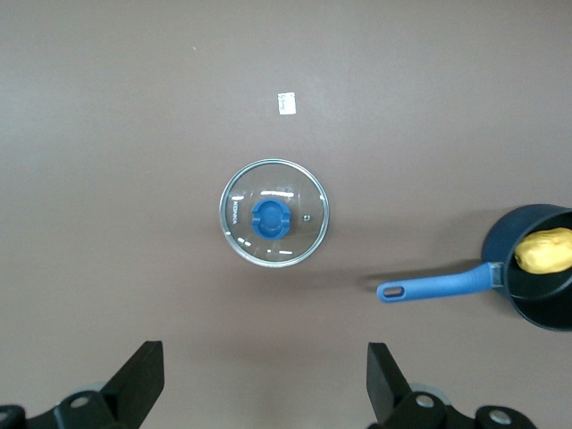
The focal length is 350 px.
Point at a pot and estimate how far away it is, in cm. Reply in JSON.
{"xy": [505, 244], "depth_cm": 47.1}
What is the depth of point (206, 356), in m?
0.600
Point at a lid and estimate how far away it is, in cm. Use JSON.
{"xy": [273, 213], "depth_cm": 49.7}
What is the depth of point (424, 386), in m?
0.579
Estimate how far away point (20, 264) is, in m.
0.596
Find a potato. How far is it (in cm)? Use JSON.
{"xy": [545, 249], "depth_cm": 47.1}
